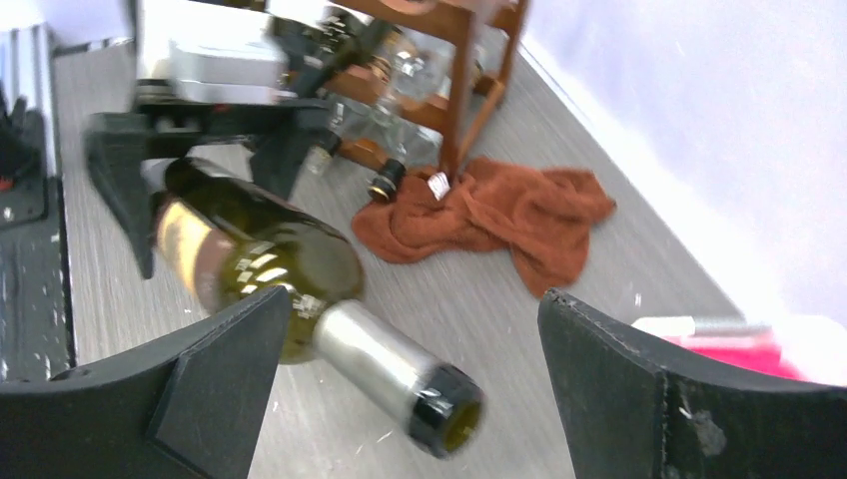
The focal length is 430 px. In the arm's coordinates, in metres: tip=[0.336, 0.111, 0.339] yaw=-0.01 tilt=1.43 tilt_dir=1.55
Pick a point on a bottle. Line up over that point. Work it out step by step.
Bottle: at (239, 243)
Where the gripper would land: (377, 437)
Offset right in the image ≈ -0.074 m
Offset up in the image ≈ 0.041 m
Image right, in the arm's axes = (cos(yaw), sin(yaw)) = (cos(-0.01), sin(-0.01)) = (1.000, -0.010)
Image up, in the arm's axes = (-sin(yaw), cos(yaw)) = (0.010, 1.000)
Move = offset right × image right + offset up × image up = -0.074 × (1.000, -0.010) + 0.041 × (0.010, 1.000) = (-0.074, 0.042) m
Target = tip + move = (0.336, 0.111) + (-0.074, 0.042) = (0.262, 0.153) m
Distance to move = √((-0.074)² + 0.042²) = 0.085 m
Lined up to begin with (within 0.02 m)? 0.085 ≥ 0.02, so no
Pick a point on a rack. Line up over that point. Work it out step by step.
Rack: at (445, 20)
Where the gripper would land: (377, 437)
Offset right in the image ≈ 0.035 m
Offset up in the image ≈ 0.285 m
Image right, in the arm's axes = (cos(yaw), sin(yaw)) = (cos(-0.01), sin(-0.01)) = (1.000, -0.010)
Image up, in the arm's axes = (-sin(yaw), cos(yaw)) = (0.010, 1.000)
Move = offset right × image right + offset up × image up = 0.035 × (1.000, -0.010) + 0.285 × (0.010, 1.000) = (0.038, 0.285) m
Target = tip + move = (0.336, 0.111) + (0.038, 0.285) = (0.374, 0.396) m
Distance to move = √(0.038² + 0.285²) = 0.288 m
Lined up to begin with (within 0.02 m)? 0.288 ≥ 0.02, so no
